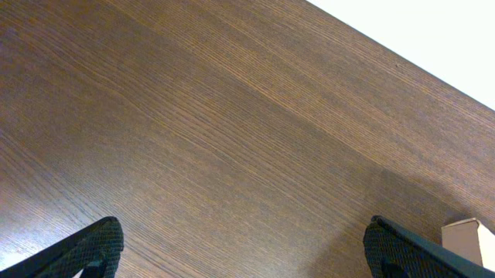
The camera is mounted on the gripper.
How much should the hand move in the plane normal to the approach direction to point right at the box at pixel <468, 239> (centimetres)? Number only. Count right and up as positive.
[27.7, -17.8]
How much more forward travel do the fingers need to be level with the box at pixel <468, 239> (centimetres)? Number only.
15.7
